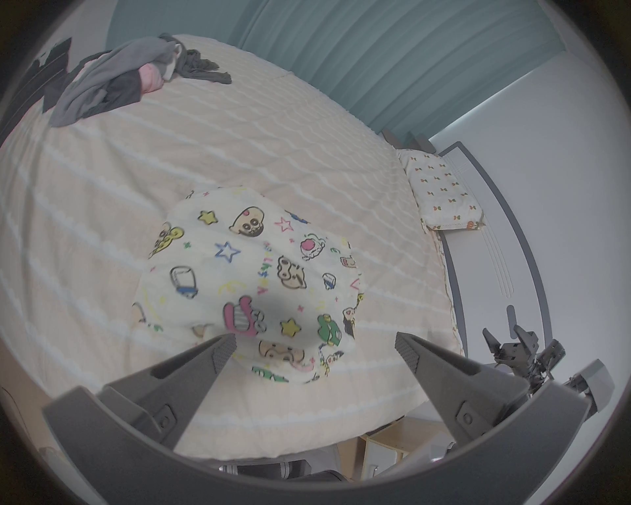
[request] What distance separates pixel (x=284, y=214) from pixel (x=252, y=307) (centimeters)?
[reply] About 14.4 centimeters.
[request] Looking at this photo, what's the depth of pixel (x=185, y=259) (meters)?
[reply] About 0.146 meters.
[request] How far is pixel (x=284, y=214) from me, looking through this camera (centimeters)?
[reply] About 25.2 centimeters.
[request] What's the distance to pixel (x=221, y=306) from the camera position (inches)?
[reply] About 5.8 inches.
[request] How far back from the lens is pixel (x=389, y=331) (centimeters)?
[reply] About 34.3 centimeters.
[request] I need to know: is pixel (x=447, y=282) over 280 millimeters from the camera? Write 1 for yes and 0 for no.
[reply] 1
